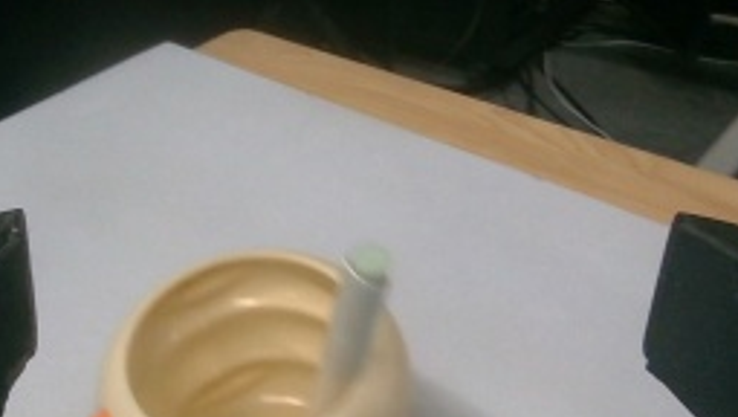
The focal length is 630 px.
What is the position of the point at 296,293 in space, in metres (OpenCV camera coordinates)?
(-0.028, 0.032, 0.235)

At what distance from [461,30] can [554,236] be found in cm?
128.1

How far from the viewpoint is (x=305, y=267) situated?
0.228m

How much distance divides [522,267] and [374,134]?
163 millimetres

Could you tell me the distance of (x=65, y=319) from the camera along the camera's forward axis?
0.335 metres

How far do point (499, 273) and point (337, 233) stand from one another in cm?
9.7

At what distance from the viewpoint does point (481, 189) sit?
42.1cm

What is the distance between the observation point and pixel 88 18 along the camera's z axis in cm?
110.6

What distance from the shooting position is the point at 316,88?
577 mm

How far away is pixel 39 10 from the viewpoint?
1017 mm

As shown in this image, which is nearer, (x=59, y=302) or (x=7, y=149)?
(x=59, y=302)

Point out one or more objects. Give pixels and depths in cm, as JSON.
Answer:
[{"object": "cream ribbed duck-beak holder", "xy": [256, 409], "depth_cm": 26.6}, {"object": "pale grey table", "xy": [169, 157], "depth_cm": 45.8}, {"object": "thin white pen", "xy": [354, 322], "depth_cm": 18.0}]

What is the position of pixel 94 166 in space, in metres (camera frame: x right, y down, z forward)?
(-0.208, -0.032, 0.451)

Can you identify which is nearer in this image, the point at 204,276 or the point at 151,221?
the point at 204,276

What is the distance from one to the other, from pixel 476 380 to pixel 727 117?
1.681 metres

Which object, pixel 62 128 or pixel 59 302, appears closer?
pixel 59 302

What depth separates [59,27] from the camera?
3.477ft

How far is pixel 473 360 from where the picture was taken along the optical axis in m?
0.316
